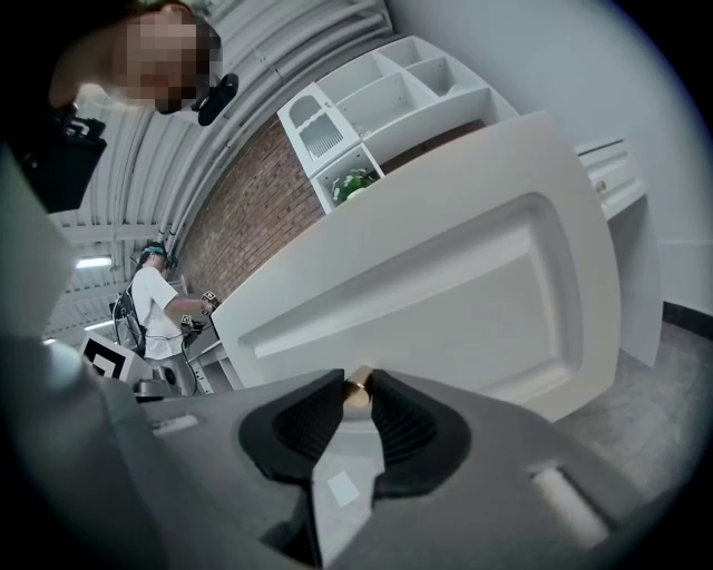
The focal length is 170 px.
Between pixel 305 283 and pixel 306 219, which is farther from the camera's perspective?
pixel 306 219

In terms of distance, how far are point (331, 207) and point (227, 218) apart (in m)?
1.422

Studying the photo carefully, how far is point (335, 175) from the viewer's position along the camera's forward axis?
73.0 cm

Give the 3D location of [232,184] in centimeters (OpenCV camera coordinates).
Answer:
(-128.5, -104.9, 132.6)

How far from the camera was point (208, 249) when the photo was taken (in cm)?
158.2

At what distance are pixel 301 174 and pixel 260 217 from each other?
50.4 cm

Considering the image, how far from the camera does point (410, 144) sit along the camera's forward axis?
0.710 m

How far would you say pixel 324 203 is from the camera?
2.302 ft

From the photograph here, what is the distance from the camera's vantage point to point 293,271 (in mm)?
118

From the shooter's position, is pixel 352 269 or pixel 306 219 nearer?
pixel 352 269

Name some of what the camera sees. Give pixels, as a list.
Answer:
- small brass knob (357,386)

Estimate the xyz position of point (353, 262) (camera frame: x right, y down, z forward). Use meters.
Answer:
(-0.003, -0.015, 0.105)

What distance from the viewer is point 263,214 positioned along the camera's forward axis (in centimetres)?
122.0

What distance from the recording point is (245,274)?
1.382 m

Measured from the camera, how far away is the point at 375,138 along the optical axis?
607 mm

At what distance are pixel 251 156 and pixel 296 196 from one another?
0.833 meters

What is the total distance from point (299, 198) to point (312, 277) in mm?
1225

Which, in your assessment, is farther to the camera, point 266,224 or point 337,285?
point 266,224
